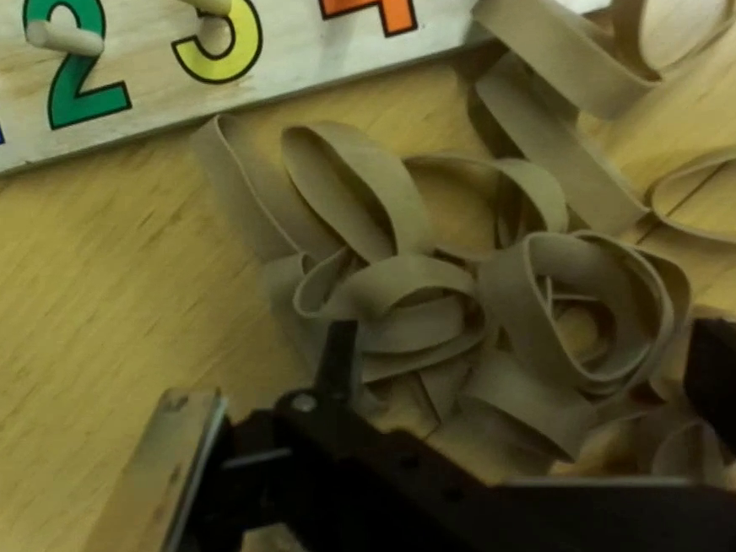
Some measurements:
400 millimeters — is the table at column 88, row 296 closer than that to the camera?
Yes
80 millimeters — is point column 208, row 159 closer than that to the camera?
No
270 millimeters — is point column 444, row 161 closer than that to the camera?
Yes
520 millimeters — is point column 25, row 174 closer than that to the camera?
Yes
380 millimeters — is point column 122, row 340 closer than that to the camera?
Yes
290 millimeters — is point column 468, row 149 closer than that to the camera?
Yes
